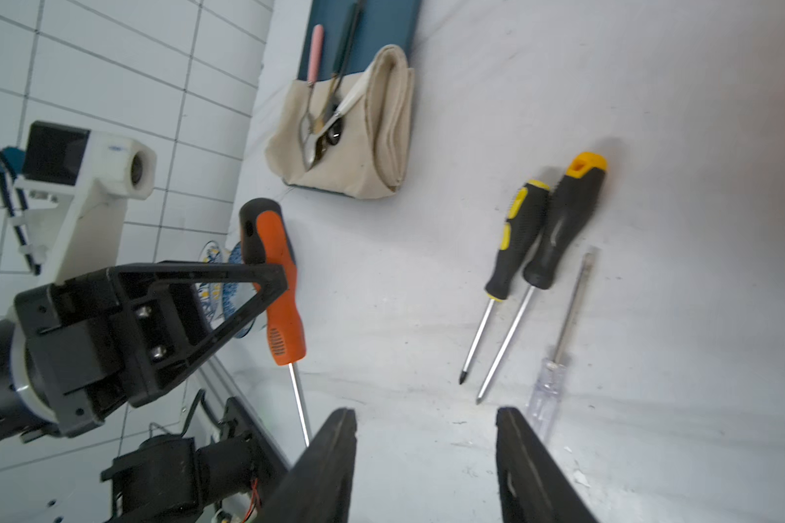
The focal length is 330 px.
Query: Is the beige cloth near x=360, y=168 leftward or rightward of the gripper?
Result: Left.
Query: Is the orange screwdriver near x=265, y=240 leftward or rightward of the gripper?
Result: Left.
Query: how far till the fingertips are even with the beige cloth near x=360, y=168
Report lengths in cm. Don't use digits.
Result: Twenty-eight centimetres.
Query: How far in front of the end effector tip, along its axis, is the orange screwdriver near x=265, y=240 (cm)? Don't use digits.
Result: Ten centimetres.
